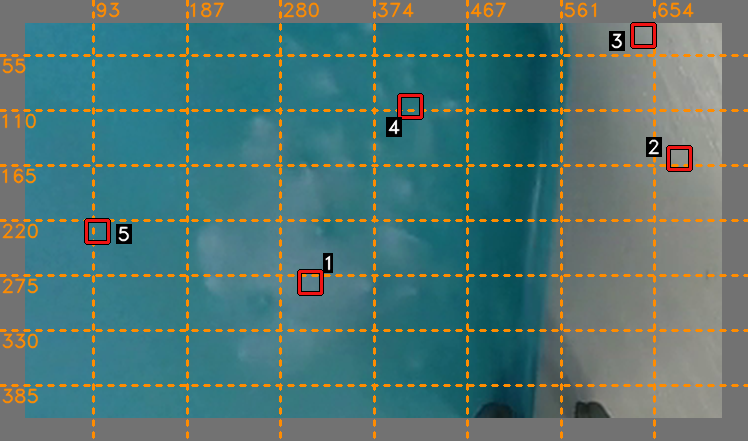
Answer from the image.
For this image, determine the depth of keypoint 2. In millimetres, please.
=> Roughly 130 mm.
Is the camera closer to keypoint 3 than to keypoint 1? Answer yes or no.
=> Yes.
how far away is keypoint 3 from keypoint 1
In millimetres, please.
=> approx 68 mm
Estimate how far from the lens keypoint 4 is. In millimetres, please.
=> 138 mm or so.
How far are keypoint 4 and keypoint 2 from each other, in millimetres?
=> I get 43 mm.
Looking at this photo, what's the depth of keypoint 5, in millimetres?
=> Looks like 156 mm.
